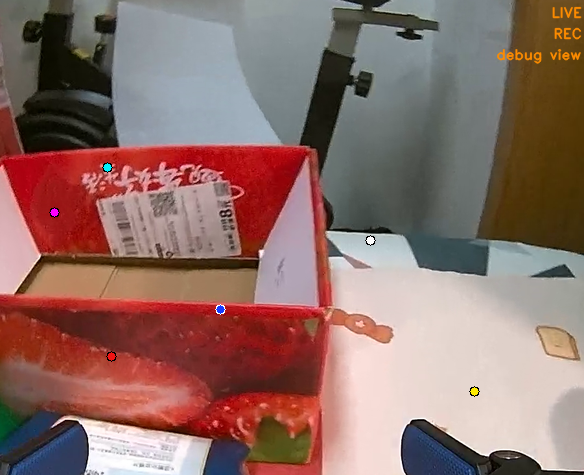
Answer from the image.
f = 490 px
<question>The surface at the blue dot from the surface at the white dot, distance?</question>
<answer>353 millimetres.</answer>
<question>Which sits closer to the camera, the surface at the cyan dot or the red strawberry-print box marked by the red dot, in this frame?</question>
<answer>The red strawberry-print box marked by the red dot.</answer>
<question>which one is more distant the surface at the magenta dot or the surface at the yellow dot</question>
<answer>The surface at the magenta dot.</answer>
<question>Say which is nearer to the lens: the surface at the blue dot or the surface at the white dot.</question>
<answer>The surface at the blue dot.</answer>
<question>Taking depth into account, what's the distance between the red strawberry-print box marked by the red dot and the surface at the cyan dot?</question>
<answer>234 millimetres.</answer>
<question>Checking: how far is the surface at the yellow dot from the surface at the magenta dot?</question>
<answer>413 millimetres.</answer>
